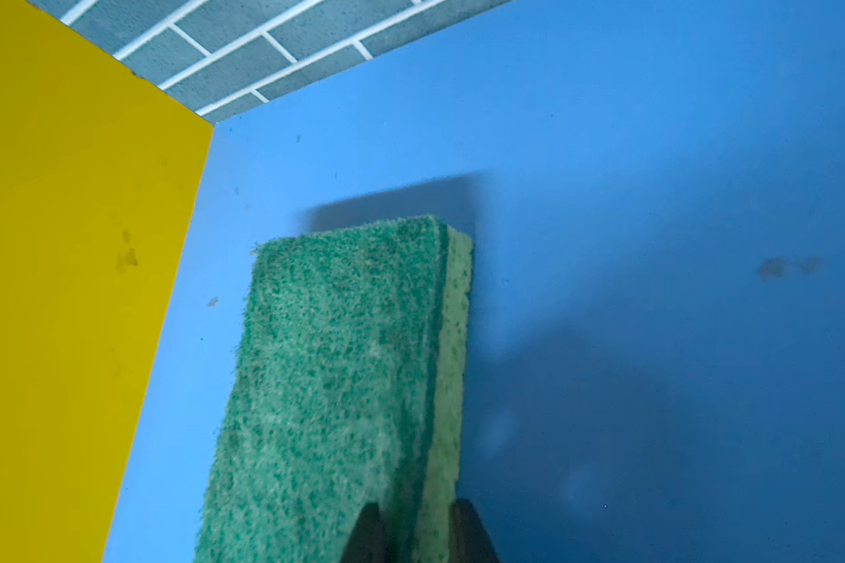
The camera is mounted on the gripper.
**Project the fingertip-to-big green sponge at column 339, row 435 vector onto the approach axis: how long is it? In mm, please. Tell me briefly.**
18 mm or so.

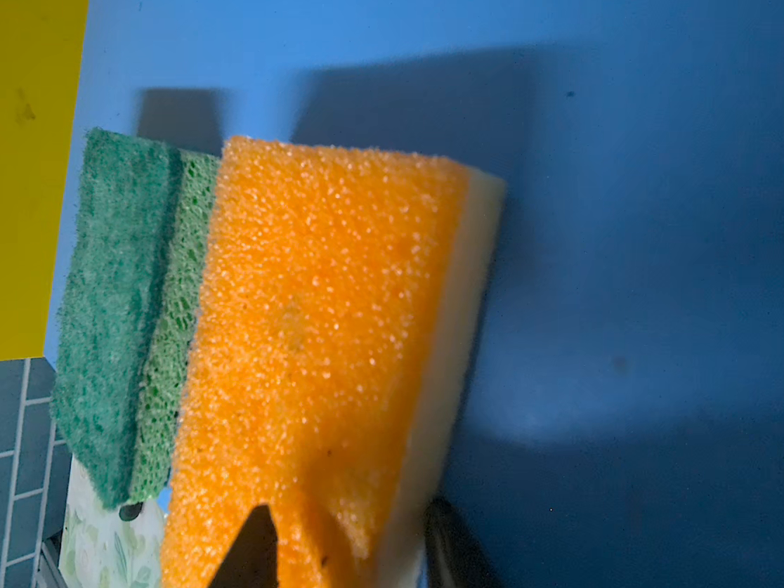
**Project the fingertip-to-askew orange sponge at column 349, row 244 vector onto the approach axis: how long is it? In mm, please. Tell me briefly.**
21 mm or so.

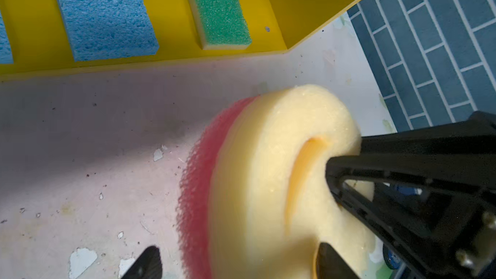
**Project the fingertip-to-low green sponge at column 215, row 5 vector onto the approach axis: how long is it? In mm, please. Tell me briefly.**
275 mm or so.

